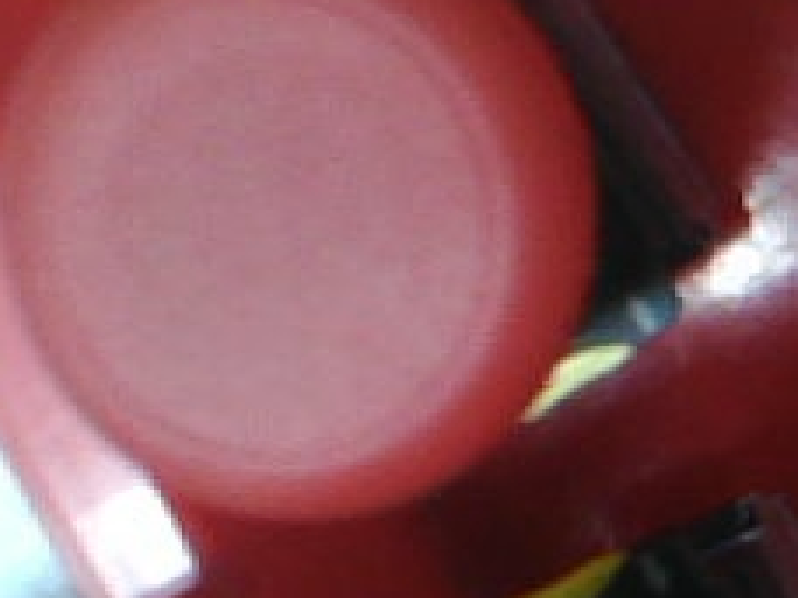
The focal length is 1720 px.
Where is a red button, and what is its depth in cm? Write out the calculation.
Position in the image: (295, 180)
Opposite edges: (91, 413), (505, 0)
Span in pixels = sqrt((505 - 91)**2 + (413 - 0)**2) = 585 px
Physical span ~ 3.7 cm
Distance from the camera = focal length * physical span / span in pixels = 1720 * 3.7 / 585 = 10.9 cm
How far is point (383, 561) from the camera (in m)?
0.177
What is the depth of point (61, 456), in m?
0.156
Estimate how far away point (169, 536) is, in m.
0.155
